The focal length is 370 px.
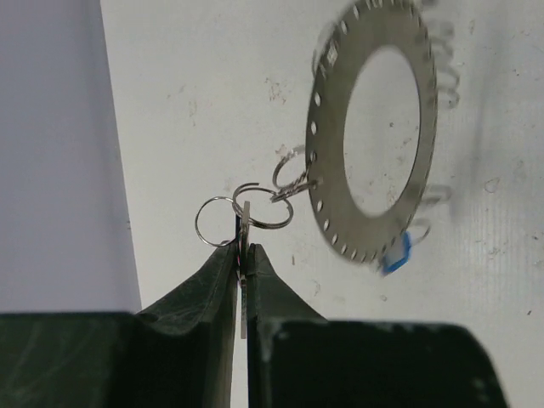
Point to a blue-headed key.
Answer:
(398, 253)

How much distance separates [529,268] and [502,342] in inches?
2.65

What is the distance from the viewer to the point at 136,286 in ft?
2.260

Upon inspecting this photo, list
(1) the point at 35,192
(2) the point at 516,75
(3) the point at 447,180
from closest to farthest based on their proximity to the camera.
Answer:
(2) the point at 516,75, (3) the point at 447,180, (1) the point at 35,192

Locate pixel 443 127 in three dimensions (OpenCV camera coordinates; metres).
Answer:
(0.141, -0.063, 0.309)

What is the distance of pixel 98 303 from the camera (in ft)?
2.154

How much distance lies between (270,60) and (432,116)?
0.187 meters

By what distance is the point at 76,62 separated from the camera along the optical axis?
2.021 ft

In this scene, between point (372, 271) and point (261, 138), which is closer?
point (372, 271)

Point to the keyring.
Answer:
(374, 127)

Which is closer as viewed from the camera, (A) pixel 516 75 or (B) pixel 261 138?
(A) pixel 516 75

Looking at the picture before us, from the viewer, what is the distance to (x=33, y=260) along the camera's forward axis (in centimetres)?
56.7

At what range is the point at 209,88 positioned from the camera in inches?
18.62

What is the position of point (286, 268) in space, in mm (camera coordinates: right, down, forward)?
(16, 76, 439)

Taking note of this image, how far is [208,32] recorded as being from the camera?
459 millimetres

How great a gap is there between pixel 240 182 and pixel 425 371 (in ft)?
1.441

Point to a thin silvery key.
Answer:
(245, 223)

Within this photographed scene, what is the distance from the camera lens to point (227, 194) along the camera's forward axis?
1.584ft

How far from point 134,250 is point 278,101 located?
16.06 inches

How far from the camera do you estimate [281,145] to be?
0.415m
